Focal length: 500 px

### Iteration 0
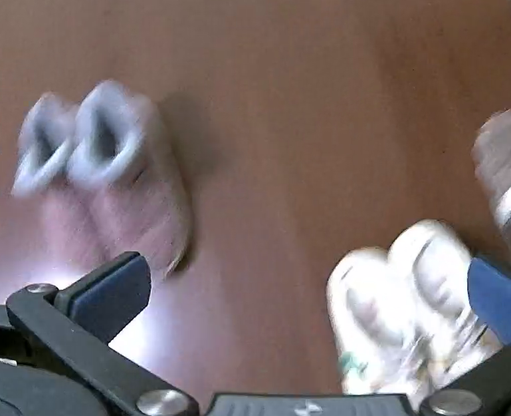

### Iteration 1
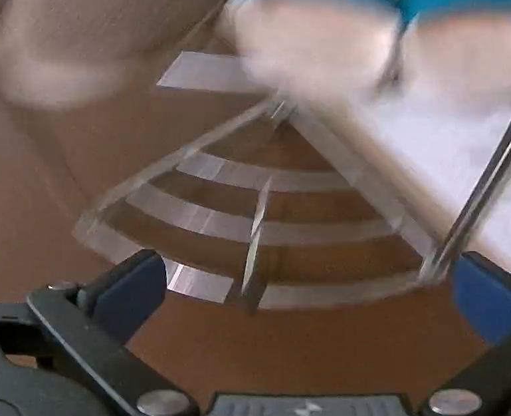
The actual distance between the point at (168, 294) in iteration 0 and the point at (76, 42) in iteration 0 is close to 40.0 centimeters.
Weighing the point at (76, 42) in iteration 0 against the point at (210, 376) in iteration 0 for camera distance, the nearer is the point at (210, 376) in iteration 0.
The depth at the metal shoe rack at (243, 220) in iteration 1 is 66.5 centimeters.
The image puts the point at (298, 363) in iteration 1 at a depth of 57.8 centimeters.
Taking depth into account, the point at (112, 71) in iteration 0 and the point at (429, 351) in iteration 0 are 55.9 centimeters apart.
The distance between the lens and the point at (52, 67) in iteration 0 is 69.9 centimeters.
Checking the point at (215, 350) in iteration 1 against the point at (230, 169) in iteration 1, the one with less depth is the point at (215, 350) in iteration 1.
